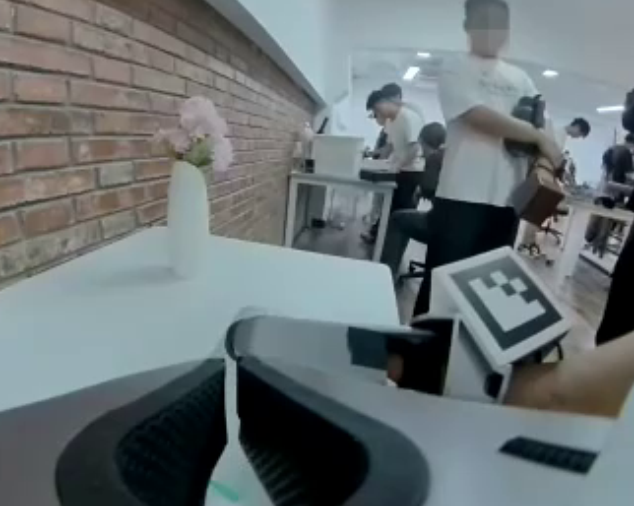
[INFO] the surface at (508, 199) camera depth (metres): 1.02
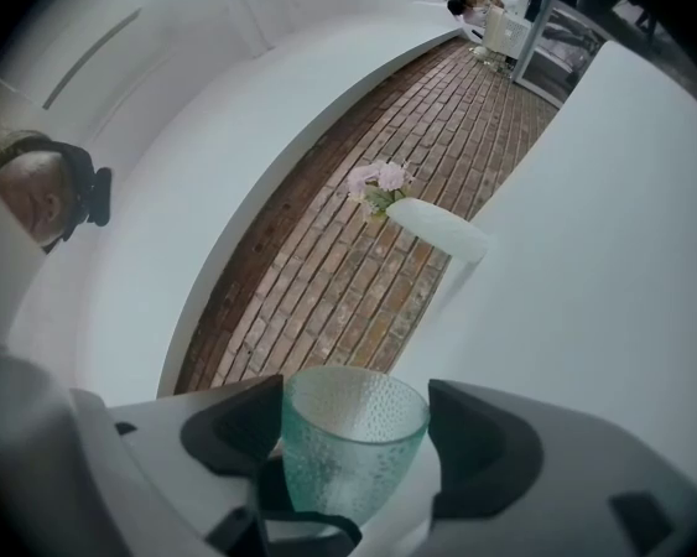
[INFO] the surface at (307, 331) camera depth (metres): 0.57
